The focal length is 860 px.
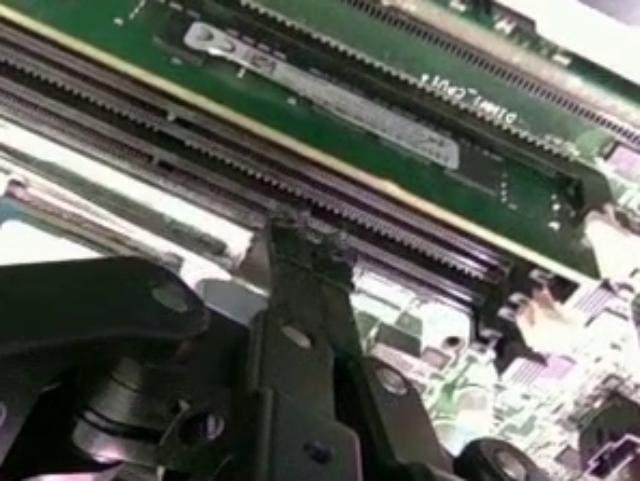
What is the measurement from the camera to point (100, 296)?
103 millimetres

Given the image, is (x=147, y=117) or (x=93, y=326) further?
(x=147, y=117)

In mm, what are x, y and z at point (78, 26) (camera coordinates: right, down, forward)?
(-35, -31, 126)

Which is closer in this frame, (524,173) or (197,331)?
(197,331)

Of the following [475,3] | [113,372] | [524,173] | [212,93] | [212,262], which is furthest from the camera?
[212,262]

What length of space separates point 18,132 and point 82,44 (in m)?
0.06

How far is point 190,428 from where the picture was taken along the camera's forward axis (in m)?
0.10

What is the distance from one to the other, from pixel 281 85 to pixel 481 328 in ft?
0.21

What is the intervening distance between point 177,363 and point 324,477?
0.102 feet

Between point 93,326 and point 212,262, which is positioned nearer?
point 93,326

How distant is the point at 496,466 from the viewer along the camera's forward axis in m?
0.12

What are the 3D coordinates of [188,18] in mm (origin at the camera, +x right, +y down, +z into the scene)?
(-22, -36, 142)

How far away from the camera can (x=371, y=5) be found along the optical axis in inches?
5.43

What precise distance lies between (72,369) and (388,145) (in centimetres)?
6.3

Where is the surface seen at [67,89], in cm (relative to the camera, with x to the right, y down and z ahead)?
(-4.9, -2.9, 16.5)

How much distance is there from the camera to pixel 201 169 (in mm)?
165

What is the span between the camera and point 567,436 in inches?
7.81

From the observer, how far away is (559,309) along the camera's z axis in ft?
0.53

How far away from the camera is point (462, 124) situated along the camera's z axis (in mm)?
153

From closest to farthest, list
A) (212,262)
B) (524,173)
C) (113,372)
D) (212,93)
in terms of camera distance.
(113,372) < (212,93) < (524,173) < (212,262)

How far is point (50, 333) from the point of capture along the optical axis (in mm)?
92

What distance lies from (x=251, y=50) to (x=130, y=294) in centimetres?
5.3

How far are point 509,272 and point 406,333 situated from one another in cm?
2.9
